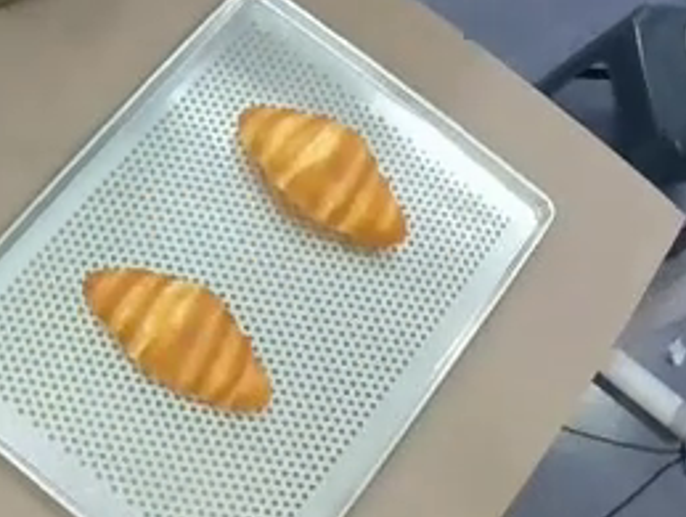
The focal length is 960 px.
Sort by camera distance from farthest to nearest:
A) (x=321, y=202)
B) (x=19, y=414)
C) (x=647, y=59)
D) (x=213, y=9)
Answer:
(x=647, y=59) → (x=213, y=9) → (x=321, y=202) → (x=19, y=414)

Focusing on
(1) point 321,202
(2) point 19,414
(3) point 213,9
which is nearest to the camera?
(2) point 19,414

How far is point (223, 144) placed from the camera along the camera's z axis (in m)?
0.71

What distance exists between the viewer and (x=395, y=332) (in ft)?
2.28

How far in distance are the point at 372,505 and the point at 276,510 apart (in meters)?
0.07

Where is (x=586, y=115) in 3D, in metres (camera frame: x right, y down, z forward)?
(0.466, -0.269, 1.780)

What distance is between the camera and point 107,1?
2.373 feet

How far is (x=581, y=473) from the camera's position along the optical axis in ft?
5.30

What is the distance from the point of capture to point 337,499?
25.57 inches

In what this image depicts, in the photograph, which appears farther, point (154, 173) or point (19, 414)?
point (154, 173)

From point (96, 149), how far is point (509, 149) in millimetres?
323

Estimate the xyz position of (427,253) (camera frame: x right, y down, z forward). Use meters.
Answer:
(0.064, -0.004, 0.719)

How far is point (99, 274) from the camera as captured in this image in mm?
638

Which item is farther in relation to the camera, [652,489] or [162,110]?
[652,489]

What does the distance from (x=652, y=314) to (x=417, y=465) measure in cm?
88.1

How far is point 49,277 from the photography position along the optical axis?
25.66 inches

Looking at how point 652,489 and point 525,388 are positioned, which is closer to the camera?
point 525,388

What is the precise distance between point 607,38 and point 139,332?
1.09 metres

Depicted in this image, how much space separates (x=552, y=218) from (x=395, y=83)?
16.0cm

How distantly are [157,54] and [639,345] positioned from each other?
124.0 cm

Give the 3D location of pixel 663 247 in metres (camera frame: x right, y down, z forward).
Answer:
(0.267, -0.009, 0.771)

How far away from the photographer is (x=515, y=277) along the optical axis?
728 mm

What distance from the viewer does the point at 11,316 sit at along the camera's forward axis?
0.64 m
